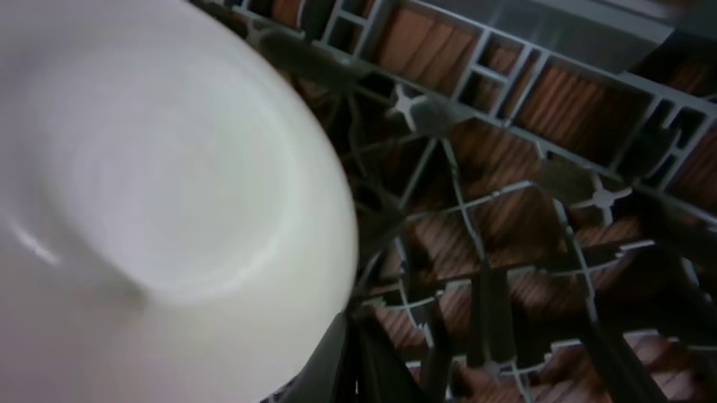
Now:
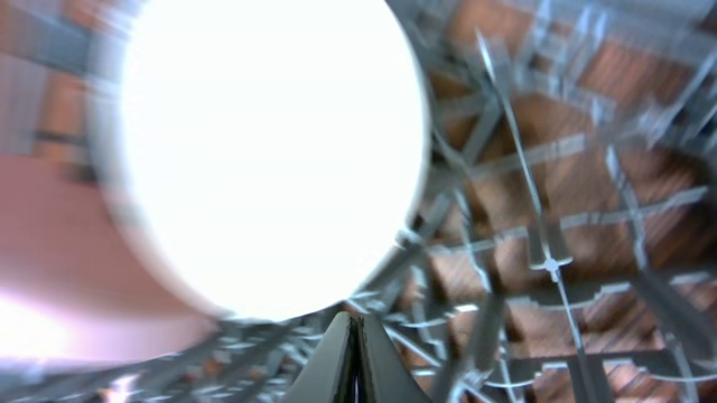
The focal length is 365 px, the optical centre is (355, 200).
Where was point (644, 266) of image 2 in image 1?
[595, 323]
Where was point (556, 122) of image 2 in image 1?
[498, 159]
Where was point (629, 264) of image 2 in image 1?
[577, 315]
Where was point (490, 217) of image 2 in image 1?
[434, 263]
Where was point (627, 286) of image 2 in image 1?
[578, 342]
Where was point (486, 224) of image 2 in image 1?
[430, 272]
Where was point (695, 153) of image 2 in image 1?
[641, 197]
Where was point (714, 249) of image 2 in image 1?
[662, 297]
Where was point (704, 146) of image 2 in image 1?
[651, 192]
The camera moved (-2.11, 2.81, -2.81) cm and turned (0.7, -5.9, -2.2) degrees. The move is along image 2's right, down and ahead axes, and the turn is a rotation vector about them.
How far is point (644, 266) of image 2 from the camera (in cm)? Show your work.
In image 1: (595, 323)
Lens distortion: small
With the camera's turn undone = (595, 323) rotated by (-0.7, 5.9, 2.2) degrees = (649, 348)
Parallax in y = 348 − 266 = 82 px
Pixels from centre = 348 − 200 = 148 px
Depth = (focal length × move down − pixels from centre × move ahead) / parallax = (365 × 2.81 − 148 × (-2.81)) / 82 = (1025.65 − (-415.88)) / 82 = 1441.53 / 82 = 17.6 cm
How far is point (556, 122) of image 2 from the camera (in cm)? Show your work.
In image 1: (498, 159)
Lens distortion: small
With the camera's turn undone = (498, 159) rotated by (-0.7, 5.9, 2.2) degrees = (545, 168)
Parallax in y = 168 − 122 = 46 px
Pixels from centre = 168 − 200 = -32 px
Depth = (focal length × move down − pixels from centre × move ahead) / parallax = (365 × 2.81 − (-32) × (-2.81)) / 46 = (1025.65 − 89.92) / 46 = 935.73 / 46 = 20.3 cm
